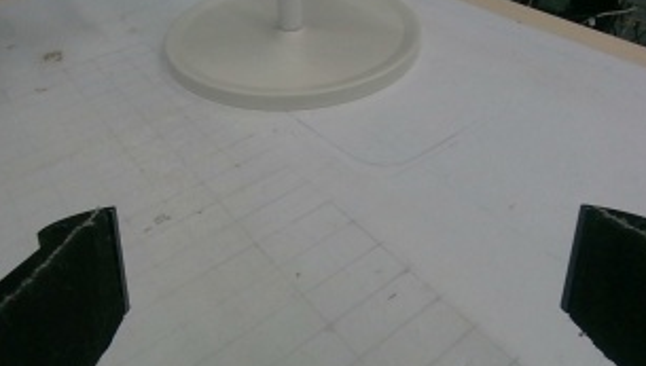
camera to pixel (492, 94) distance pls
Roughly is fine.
13 inches.
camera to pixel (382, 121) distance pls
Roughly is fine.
12 inches.
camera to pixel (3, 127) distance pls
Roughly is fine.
12 inches.
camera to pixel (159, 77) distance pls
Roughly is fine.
14 inches.
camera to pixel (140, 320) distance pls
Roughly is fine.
8 inches.
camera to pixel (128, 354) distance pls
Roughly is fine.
7 inches.
